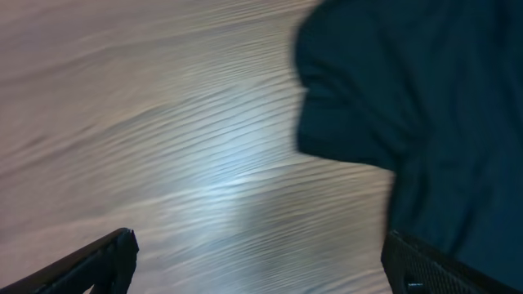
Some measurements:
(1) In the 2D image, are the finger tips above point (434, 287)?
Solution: Yes.
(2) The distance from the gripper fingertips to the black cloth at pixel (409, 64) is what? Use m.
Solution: The fingertips are 0.377 metres from the black cloth.
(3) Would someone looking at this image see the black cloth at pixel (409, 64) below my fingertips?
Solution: No.
